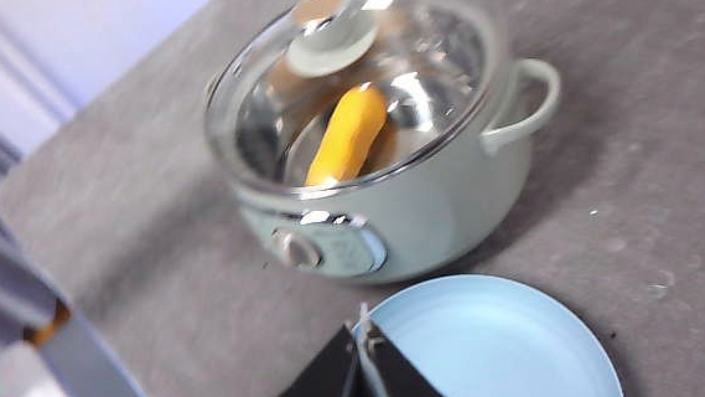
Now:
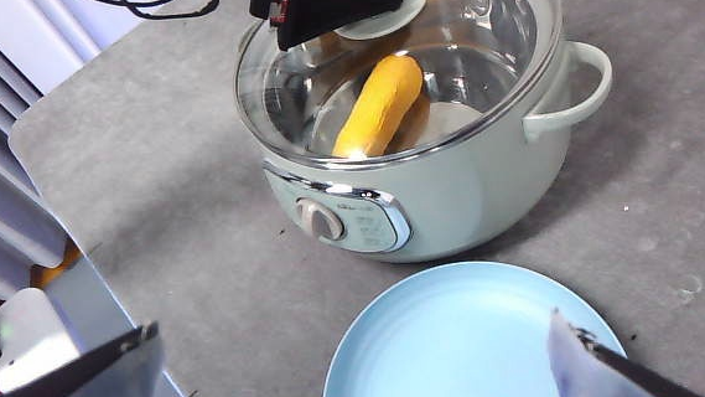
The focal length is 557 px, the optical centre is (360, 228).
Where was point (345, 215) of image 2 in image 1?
[320, 242]
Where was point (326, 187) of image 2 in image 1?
[301, 217]
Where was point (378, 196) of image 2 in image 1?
[351, 220]
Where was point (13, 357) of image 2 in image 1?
out of view
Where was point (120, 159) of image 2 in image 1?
[102, 212]
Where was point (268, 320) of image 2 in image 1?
[257, 355]
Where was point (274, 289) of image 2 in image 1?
[261, 324]
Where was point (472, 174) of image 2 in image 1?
[439, 190]
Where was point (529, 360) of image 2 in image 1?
[514, 367]
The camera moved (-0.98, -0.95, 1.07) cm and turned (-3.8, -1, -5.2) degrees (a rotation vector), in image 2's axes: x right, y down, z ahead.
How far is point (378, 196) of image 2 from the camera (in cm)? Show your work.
In image 1: (351, 220)
Lens distortion: small
Without the rotation = (351, 220) rotated by (3.8, 1, 5.2) degrees = (363, 183)
Shift in x = 363 - 378 = -15 px
Pixels from centre = 363 - 360 = 3 px
Depth = (focal length * move right - pixels from centre * move ahead) / shift = (557 * (-0.98) - 3 * 1.07) / (-15) = (-545.86 - 3.21) / (-15) = -549.07 / (-15) = 36.6 cm
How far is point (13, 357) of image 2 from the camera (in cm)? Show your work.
In image 1: out of view, so can't triangulate
Depth by eye ≈ 52.4 cm
